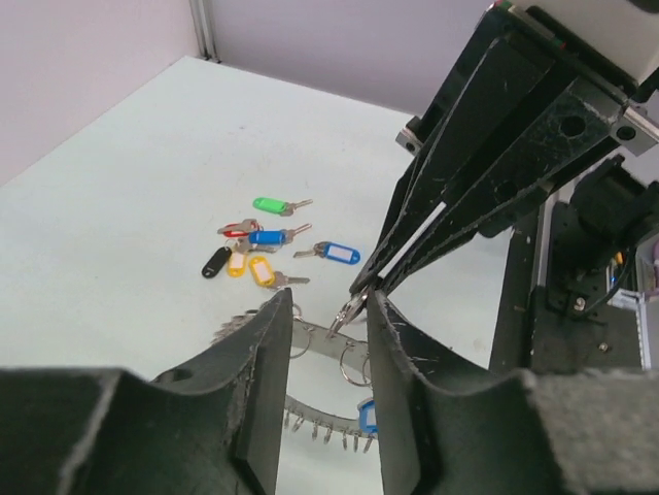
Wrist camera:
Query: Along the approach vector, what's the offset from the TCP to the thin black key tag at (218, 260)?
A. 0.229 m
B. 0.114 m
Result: A
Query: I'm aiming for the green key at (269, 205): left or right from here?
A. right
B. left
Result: B
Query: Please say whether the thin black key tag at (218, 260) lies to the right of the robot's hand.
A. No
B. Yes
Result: A
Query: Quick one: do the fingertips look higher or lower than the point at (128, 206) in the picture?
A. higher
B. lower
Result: B
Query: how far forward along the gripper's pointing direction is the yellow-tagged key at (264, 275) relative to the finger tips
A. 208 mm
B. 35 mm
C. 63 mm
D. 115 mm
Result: A
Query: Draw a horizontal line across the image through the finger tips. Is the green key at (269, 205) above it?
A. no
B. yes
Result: B
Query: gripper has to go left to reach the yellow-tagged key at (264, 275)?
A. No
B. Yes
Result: B
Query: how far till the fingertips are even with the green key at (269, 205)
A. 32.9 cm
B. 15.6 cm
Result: A
